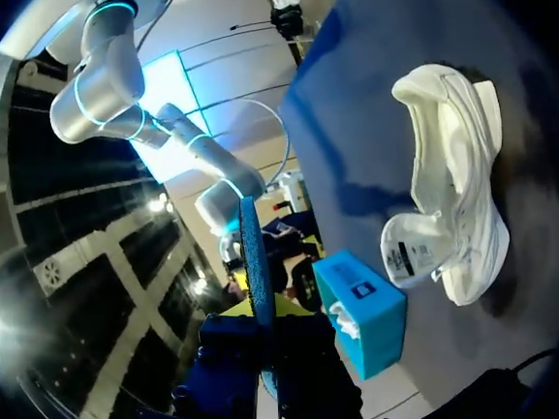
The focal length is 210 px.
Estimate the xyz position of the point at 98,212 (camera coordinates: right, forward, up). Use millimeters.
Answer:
(-3904, 3147, -25)

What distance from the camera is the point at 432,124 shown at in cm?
15.8

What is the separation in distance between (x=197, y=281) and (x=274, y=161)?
5807 mm

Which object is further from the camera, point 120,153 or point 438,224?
point 120,153

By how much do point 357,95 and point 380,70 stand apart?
93 millimetres

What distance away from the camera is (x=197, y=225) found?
7.574 feet

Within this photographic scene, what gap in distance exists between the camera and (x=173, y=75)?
1098mm

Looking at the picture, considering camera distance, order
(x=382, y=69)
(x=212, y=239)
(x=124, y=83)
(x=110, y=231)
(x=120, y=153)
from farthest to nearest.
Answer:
(x=120, y=153), (x=110, y=231), (x=212, y=239), (x=382, y=69), (x=124, y=83)

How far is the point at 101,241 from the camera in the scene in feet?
9.895

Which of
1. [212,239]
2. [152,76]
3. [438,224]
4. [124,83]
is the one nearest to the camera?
[438,224]

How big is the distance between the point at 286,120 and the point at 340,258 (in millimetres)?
642

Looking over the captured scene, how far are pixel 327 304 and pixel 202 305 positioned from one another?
21.655 ft

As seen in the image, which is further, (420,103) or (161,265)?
(161,265)

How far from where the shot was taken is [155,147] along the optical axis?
1.793 ft

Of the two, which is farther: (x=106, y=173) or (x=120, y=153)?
(x=120, y=153)

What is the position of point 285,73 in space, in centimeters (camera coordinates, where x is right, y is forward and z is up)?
(8.3, 188.4, 149.5)

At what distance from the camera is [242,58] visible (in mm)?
1720

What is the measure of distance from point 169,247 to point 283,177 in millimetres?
4974

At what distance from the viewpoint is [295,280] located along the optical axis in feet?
6.567

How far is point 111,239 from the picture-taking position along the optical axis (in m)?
3.340

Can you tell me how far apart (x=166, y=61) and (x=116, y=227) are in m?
4.190

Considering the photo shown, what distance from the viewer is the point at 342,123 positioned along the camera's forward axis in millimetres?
446

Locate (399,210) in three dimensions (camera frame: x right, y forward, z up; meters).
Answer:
(0.237, 0.355, 0.000)
